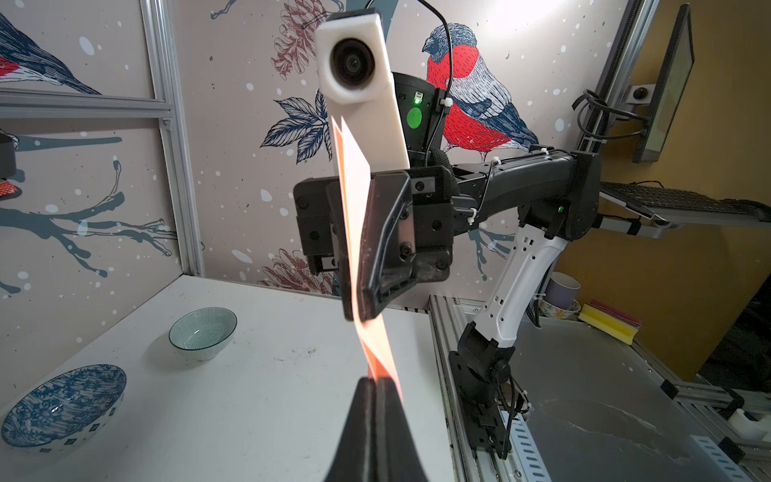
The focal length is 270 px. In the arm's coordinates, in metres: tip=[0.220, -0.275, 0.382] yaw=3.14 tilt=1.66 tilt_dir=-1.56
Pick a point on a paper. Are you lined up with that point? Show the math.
Paper: pixel (351, 163)
Going straight down, the gripper lands at: (381, 388)
Gap right in the image ≈ -0.018 m
Gap up in the image ≈ 0.043 m
Image right, in the arm's axes = (cos(yaw), sin(yaw)) = (cos(3.14), sin(3.14)) = (-1.000, 0.002)
Image up, in the arm's axes = (-sin(yaw), cos(yaw)) = (-0.002, -1.000)
Move = gap right × image right + gap up × image up = -0.018 × (-1.000, 0.002) + 0.043 × (-0.002, -1.000) = (0.018, -0.043) m
New position = tip + move = (0.220, -0.275) + (0.018, -0.043) = (0.238, -0.318) m
Distance to move = √(0.018² + (-0.043)²) = 0.047 m
Lined up (within 0.02 m)? 0.047 ≥ 0.02, so no
